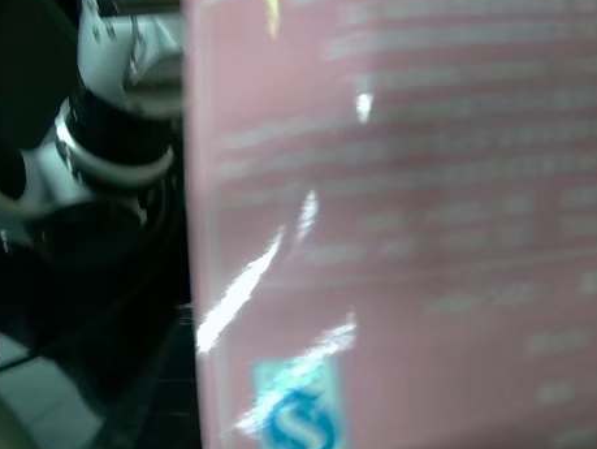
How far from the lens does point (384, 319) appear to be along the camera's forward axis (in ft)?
0.183

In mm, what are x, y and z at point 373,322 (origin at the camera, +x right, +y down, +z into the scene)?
(8, 11, 56)

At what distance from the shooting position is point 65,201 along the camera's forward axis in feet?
1.009

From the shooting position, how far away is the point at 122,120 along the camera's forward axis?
272 mm

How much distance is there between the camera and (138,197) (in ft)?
1.060

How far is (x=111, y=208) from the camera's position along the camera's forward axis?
32.3 centimetres

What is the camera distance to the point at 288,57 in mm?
58

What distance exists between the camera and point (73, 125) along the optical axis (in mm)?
283

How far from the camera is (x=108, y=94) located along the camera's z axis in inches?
10.22

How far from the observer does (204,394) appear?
0.056m
